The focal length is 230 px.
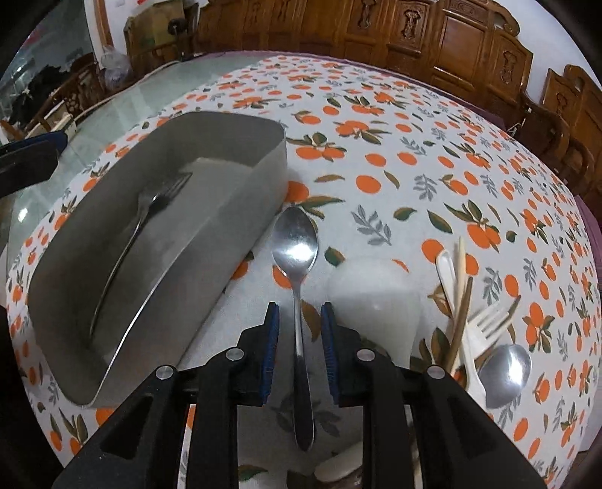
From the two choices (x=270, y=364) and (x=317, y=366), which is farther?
(x=317, y=366)

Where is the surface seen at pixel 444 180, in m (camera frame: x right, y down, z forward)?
(0.146, -0.074, 0.191)

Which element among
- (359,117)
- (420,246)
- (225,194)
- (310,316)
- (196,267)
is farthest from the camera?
(359,117)

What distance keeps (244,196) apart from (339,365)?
9.0 centimetres

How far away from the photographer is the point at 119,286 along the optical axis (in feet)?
0.441

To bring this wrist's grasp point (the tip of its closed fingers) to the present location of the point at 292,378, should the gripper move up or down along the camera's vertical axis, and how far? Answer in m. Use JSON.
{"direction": "down", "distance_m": 0.030}

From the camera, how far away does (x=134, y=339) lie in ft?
0.237

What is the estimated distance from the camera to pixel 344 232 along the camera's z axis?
15.8 cm

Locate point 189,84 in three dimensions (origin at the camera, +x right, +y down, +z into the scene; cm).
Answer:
(-24.3, -37.5, 36.7)

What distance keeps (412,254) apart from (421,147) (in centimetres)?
15.2

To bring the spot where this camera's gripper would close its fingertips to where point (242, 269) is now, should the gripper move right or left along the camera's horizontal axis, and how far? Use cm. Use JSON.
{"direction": "left", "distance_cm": 3.7}

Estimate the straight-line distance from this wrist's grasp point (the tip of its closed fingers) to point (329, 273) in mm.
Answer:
33

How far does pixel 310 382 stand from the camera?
0.362 feet

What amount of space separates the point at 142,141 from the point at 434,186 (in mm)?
262

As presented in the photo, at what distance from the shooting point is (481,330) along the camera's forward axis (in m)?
0.115

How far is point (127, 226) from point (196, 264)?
0.123 metres

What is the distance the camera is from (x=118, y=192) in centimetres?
14.0

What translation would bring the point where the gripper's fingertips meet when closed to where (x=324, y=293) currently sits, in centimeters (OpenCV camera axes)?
(1.4, -1.3, 0.7)

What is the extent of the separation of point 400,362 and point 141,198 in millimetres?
221

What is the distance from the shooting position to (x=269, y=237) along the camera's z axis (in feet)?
0.511

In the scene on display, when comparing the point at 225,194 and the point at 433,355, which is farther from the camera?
the point at 225,194

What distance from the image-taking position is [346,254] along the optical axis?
0.490ft

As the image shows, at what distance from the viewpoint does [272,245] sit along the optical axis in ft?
0.482

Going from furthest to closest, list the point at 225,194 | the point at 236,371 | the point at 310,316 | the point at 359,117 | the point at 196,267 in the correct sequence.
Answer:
the point at 359,117, the point at 225,194, the point at 310,316, the point at 196,267, the point at 236,371

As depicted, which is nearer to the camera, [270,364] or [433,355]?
[270,364]

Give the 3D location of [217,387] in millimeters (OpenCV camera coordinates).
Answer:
(-26, 42, 61)

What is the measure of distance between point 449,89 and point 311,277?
1122 millimetres
